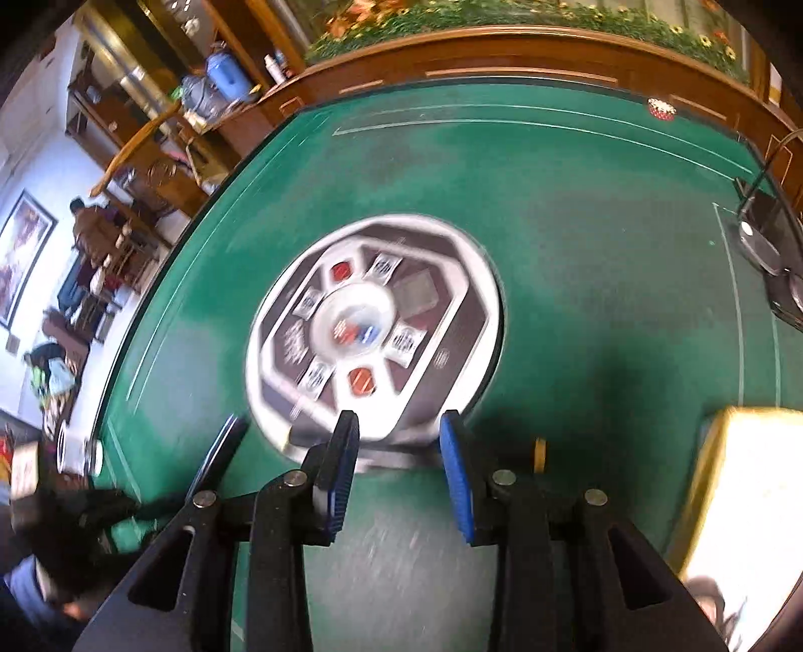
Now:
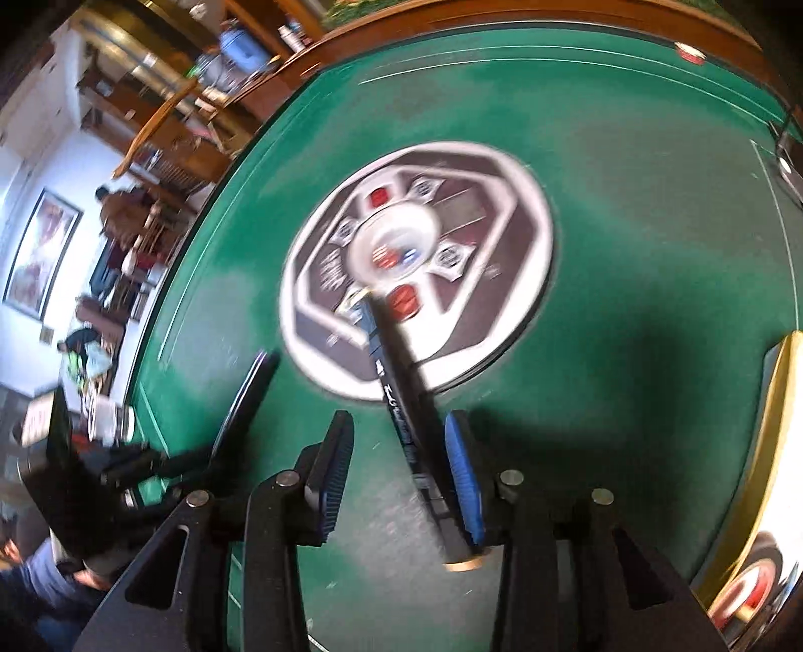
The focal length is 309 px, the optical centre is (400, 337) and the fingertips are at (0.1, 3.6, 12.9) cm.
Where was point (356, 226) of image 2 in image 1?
[319, 299]
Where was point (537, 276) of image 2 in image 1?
[482, 362]
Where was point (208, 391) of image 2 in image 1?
[178, 443]
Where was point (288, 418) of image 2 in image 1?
[256, 481]
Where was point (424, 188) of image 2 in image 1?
[384, 266]
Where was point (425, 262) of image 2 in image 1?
[381, 345]
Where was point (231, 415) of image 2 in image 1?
[202, 471]
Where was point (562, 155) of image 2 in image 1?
[518, 234]
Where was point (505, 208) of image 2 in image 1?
[457, 293]
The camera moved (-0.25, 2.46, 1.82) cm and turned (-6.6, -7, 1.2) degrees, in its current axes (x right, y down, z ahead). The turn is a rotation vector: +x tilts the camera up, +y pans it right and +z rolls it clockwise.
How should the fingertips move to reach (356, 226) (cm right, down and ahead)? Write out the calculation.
In image 1: (319, 299)
Lens distortion: too large to triangulate
Depth ≈ 21.0 cm
Right of the camera ≈ -3.1 cm
Down from the camera ≈ -8.0 cm
Offset = (right, down, depth) - fingertips = (-3.1, -8.0, 21.0) - (0.1, 3.6, 12.9) = (-3.2, -11.6, 8.1) cm
Between the fingers? no
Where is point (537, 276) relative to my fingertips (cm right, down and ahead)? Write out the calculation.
In image 1: (482, 362)
Lens distortion: too large to triangulate
Depth ≈ 14.1 cm
Right of the camera ≈ 6.8 cm
Down from the camera ≈ -3.1 cm
Offset = (right, down, depth) - fingertips = (6.8, -3.1, 14.1) - (0.1, 3.6, 12.9) = (6.7, -6.7, 1.2) cm
Between the fingers? no
